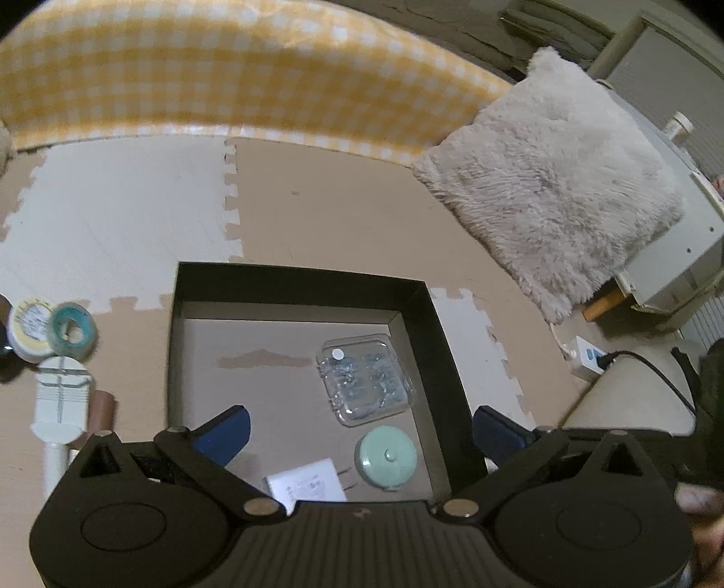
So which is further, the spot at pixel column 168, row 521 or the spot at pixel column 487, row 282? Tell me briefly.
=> It's the spot at pixel column 487, row 282.
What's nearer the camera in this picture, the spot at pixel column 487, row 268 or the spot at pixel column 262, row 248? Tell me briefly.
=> The spot at pixel column 262, row 248, it seems.
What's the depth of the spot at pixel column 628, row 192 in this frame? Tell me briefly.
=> About 34.7 centimetres.
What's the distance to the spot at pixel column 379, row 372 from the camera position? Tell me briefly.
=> It's about 29.6 centimetres away.
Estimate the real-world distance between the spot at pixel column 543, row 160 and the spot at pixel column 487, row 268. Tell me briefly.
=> I get 19.1 centimetres.
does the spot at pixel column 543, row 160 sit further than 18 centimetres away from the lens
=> yes
